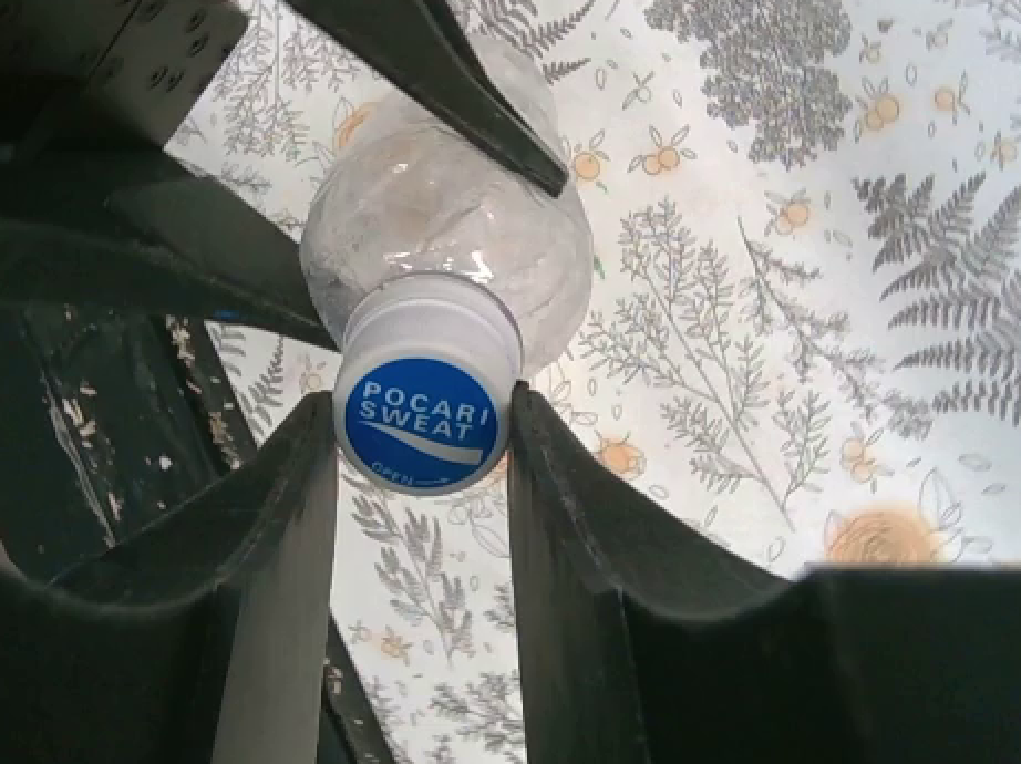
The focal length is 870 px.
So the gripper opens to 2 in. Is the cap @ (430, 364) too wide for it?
No.

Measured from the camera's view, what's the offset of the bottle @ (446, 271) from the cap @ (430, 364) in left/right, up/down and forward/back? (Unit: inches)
0.1 right / 0.6 up / 1.0 forward

